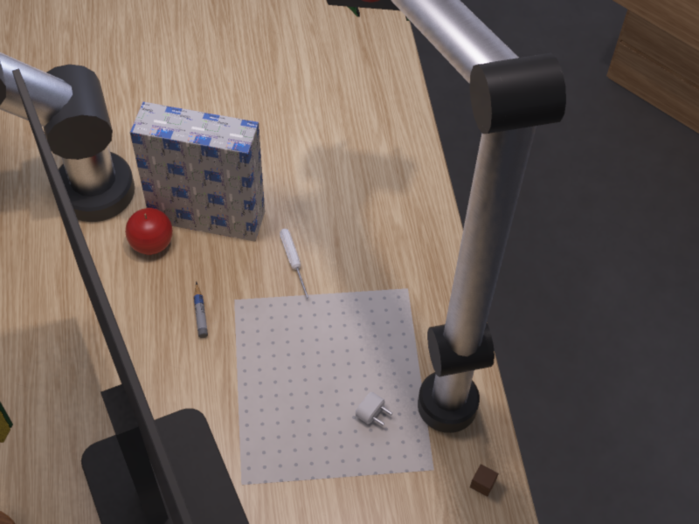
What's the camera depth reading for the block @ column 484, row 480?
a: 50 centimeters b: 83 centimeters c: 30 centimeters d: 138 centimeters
d

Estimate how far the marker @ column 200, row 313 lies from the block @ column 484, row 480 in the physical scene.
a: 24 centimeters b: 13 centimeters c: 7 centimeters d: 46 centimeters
d

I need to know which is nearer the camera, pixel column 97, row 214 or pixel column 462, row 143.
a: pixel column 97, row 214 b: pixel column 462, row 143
a

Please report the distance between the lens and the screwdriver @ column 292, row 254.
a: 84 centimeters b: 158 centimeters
b

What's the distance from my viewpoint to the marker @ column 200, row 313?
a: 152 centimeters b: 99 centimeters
a

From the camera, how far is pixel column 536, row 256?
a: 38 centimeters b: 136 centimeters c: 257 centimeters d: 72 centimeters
c

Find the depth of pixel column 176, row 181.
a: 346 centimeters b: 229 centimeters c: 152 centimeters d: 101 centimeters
c

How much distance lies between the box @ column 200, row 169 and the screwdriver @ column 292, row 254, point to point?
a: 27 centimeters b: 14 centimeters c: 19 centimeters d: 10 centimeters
c

